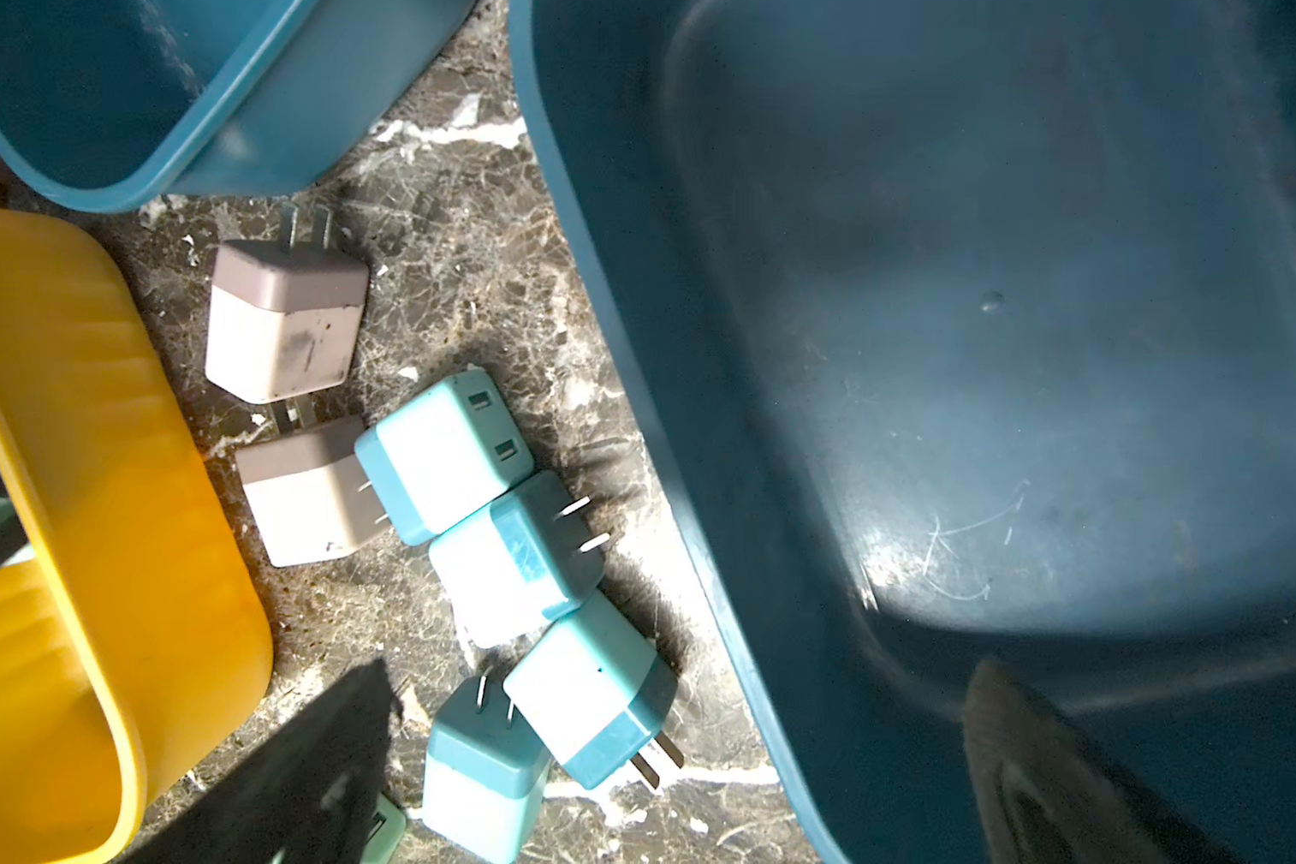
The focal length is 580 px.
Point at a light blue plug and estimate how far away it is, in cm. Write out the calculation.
Pixel: (446, 455)
Endpoints: (379, 497), (509, 412)
Size in the image = √((509 − 379)² + (497 − 412)²) = 155 px
Actual size ≈ 5.0 cm
Depth = focal length × actual size ÷ size in the image = 580 × 5.0 ÷ 155 = 18.7 cm
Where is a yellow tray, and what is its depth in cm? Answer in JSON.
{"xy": [92, 669], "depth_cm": 18.9}
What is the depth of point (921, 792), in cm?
15.0
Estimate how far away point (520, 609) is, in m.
0.187
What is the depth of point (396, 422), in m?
0.190
